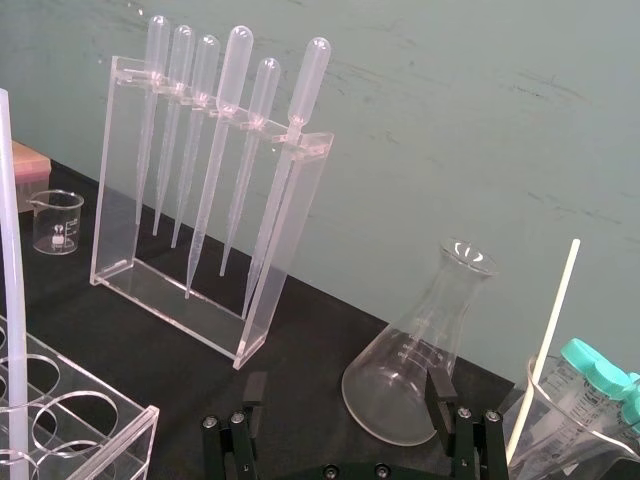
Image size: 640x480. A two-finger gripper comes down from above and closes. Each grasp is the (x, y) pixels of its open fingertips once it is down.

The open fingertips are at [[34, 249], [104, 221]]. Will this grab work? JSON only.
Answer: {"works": true}

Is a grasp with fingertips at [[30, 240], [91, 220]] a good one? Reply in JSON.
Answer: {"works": true}

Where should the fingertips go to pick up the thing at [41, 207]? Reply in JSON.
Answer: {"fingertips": [[14, 225], [94, 228]]}

